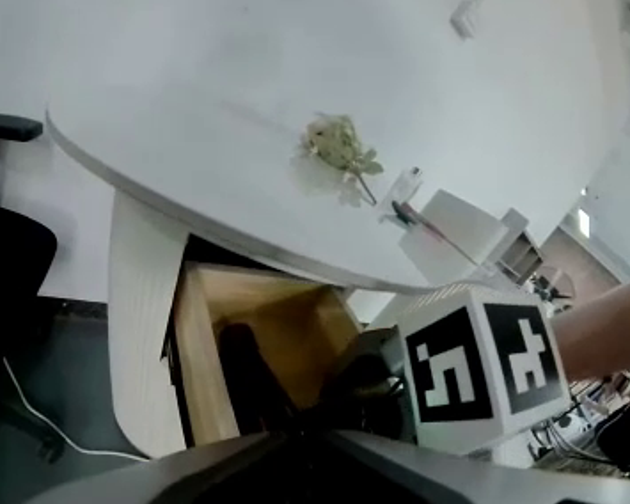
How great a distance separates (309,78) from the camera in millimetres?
577

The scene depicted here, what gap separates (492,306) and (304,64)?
63.2 centimetres

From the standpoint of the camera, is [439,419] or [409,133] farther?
[409,133]

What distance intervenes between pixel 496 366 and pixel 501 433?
0.093 feet

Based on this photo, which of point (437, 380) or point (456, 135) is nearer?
point (437, 380)

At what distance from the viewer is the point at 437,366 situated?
0.395ft

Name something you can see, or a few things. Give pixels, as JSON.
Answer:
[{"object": "dryer", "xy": [242, 375]}, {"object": "white table", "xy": [217, 174]}, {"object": "drawer", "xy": [288, 325]}, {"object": "green sprig", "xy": [341, 148]}]

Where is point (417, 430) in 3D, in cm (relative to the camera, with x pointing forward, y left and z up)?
(11.9, -5.8, -9.4)

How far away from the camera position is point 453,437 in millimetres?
99

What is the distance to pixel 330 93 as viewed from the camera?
614 mm

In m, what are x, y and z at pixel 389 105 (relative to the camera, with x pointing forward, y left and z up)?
(0.691, -0.197, 0.397)

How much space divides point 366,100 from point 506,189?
35.26 inches

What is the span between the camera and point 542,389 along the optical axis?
9.5 centimetres

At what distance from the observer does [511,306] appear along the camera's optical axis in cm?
11.8

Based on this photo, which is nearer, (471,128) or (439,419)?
(439,419)

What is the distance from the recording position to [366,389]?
0.198 meters

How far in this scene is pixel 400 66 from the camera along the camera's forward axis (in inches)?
25.18

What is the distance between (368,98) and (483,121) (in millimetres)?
504
